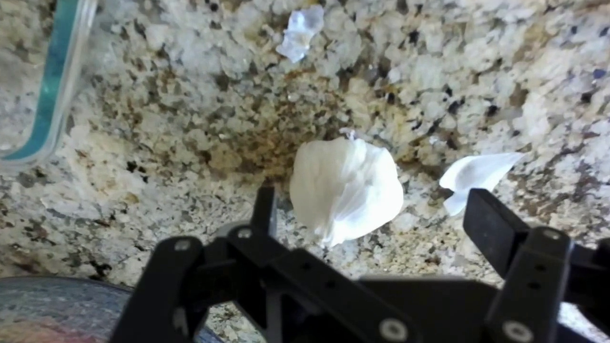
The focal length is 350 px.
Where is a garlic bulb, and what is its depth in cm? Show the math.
Pixel: (346, 187)
Endpoints: (292, 202), (396, 171)
Apparent size = √((396 − 292)² + (202 − 171)²) = 109 px
Real size ≈ 5.6 cm
Distance = focal length × real size ÷ apparent size = 350 × 5.6 ÷ 109 = 18.0 cm
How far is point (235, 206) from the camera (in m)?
0.22
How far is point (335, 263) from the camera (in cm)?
24.3
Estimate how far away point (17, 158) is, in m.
0.14
